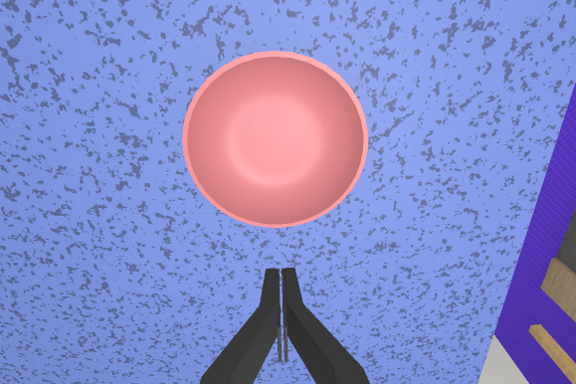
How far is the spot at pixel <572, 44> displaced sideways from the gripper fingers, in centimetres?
19.3 to the right

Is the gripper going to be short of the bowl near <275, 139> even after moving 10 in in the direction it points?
no

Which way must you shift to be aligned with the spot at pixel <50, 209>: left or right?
left

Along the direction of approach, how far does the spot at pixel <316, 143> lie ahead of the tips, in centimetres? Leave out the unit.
10.9

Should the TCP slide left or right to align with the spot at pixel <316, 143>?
right

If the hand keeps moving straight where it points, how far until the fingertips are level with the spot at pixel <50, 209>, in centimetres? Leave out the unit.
11.3

